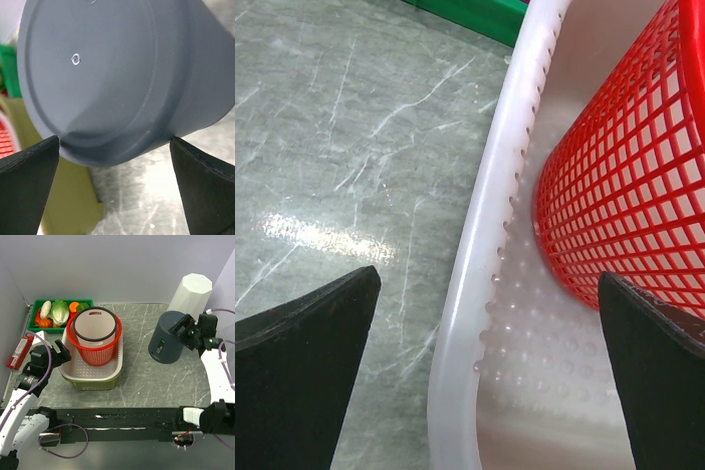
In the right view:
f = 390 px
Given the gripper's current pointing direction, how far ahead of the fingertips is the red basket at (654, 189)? Around 4.0 centimetres forward.
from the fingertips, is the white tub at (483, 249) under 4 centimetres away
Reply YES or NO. YES.
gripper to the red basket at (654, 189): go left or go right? Pretty sure it's right.
